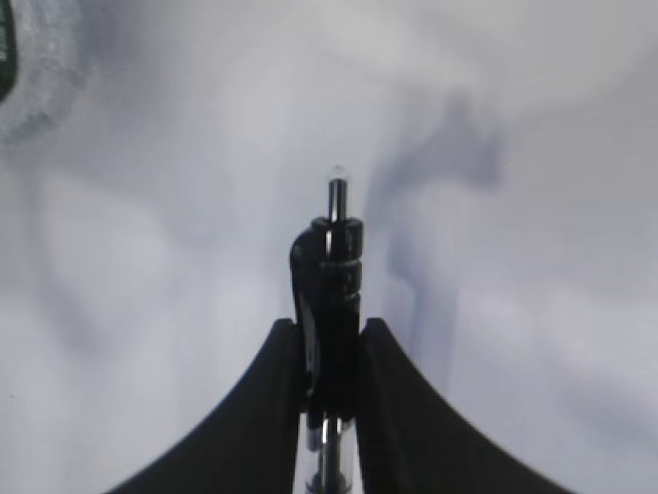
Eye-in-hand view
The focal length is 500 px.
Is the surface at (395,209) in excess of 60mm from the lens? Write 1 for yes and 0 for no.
1
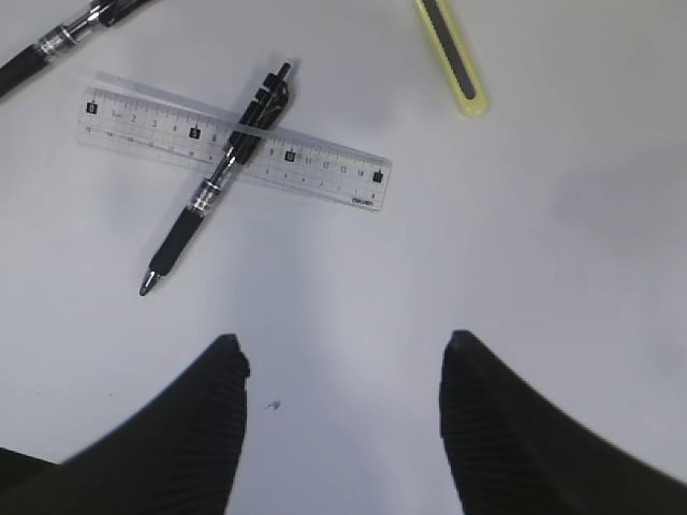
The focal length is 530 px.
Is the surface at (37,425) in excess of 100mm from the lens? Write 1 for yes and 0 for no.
1
